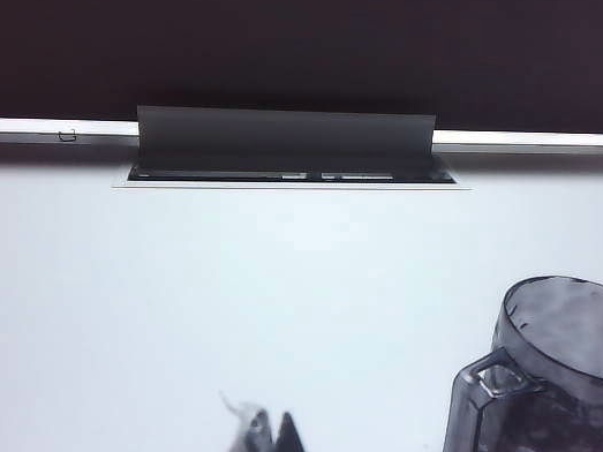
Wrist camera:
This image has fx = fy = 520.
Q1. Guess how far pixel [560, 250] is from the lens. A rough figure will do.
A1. 0.48 m

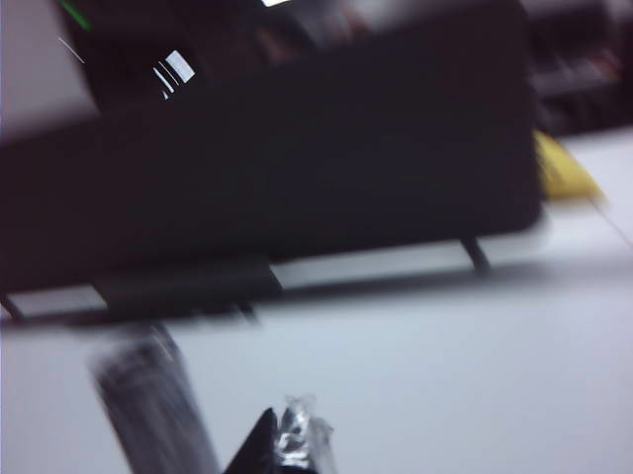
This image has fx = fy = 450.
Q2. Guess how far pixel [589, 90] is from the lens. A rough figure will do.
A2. 3.05 m

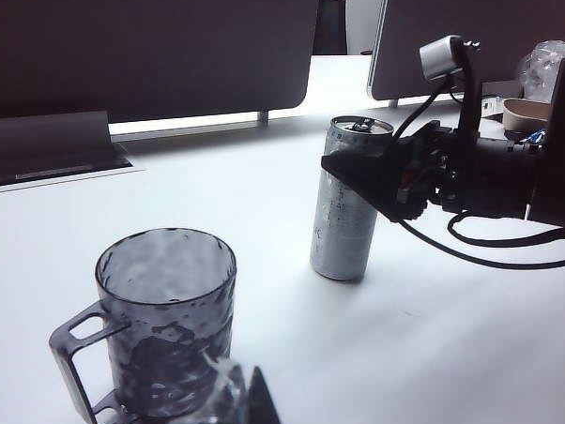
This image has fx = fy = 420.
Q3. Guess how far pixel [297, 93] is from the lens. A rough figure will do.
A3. 0.87 m

